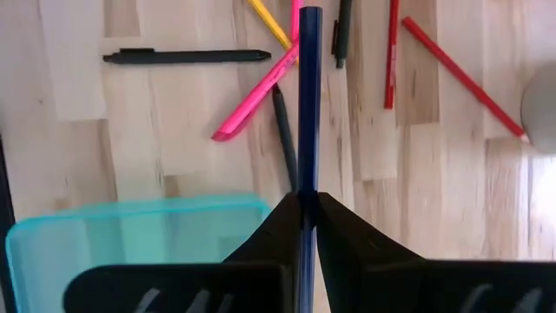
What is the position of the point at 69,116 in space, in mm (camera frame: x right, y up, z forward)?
(-193, 36, 251)

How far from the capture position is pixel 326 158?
10.54 inches

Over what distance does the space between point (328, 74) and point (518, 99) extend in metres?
0.190

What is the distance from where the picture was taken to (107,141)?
25.5 centimetres

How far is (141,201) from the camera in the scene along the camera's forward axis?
0.858 feet

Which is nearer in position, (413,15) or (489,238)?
(413,15)

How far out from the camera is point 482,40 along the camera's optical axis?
26.6cm

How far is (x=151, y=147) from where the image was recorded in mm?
258

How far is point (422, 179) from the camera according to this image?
10.81 inches

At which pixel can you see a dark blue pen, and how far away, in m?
(309,96), 0.094 m

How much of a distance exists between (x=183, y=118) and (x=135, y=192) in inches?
3.27

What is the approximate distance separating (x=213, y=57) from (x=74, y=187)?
0.576 ft

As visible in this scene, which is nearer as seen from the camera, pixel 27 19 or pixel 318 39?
pixel 318 39

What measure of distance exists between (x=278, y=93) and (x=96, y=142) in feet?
0.564

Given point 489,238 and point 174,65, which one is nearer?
point 174,65

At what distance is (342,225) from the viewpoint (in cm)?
7.6

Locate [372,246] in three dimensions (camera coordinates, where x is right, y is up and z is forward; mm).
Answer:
(21, -21, 65)

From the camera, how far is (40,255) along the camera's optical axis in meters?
0.261
